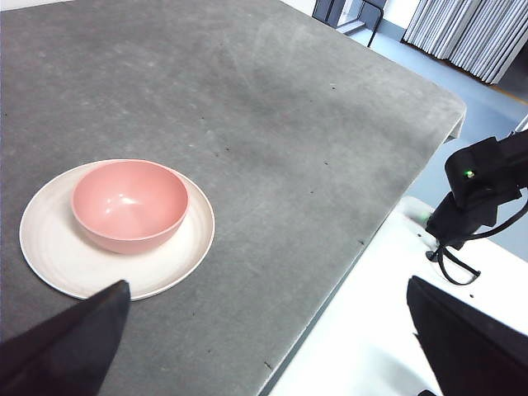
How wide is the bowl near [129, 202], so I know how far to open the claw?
122 mm

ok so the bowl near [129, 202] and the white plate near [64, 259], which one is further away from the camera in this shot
the bowl

